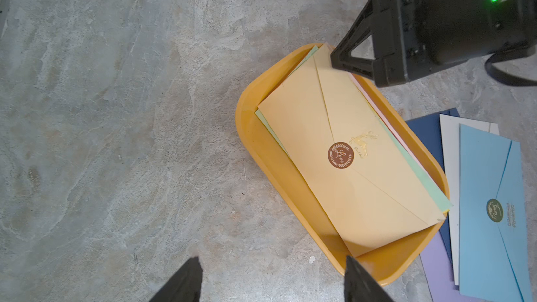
**Tell me the gap between the fingertips and the pale yellow paper envelope at [359, 180]. Report lengths in centimetres. Leave out the unit.**
19.2

